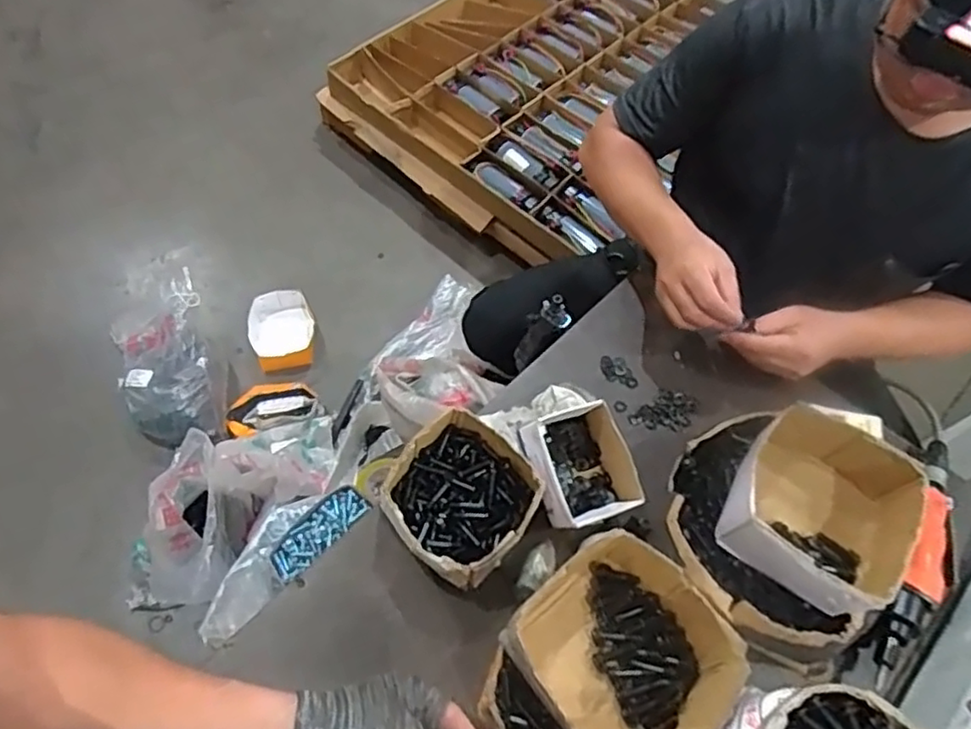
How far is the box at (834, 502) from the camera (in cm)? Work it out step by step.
Endpoints: (736, 471), (909, 562)
Actual size ≈ 19.1 cm
Size in pixels = √((909 − 736)² + (562 − 471)²) = 195 px
Focal length ≈ 650 px
Depth = focal length × actual size / size in pixels = 650 × 19.1 / 195 = 63.7 cm
